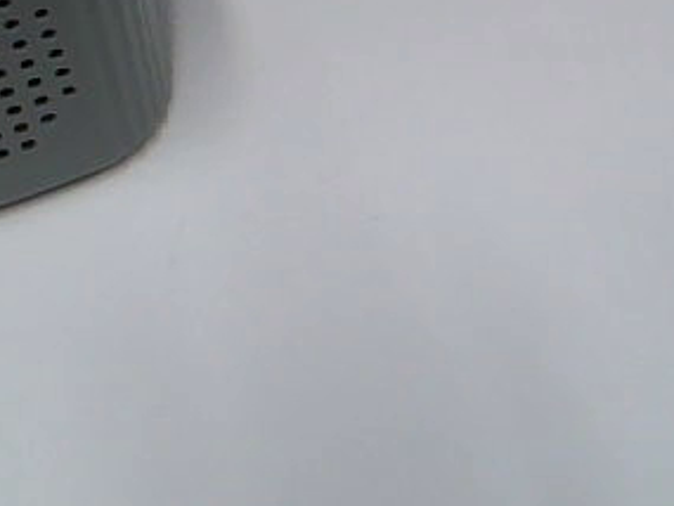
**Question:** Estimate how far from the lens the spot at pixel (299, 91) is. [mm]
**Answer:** 458 mm

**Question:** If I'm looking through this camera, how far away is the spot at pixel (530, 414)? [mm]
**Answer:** 382 mm

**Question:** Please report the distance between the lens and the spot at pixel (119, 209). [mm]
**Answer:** 432 mm

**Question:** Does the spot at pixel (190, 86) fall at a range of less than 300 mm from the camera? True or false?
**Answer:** false

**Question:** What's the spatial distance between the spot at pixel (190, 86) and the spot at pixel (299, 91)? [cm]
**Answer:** 4.4 cm

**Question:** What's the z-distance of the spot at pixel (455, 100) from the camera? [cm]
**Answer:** 45.1 cm

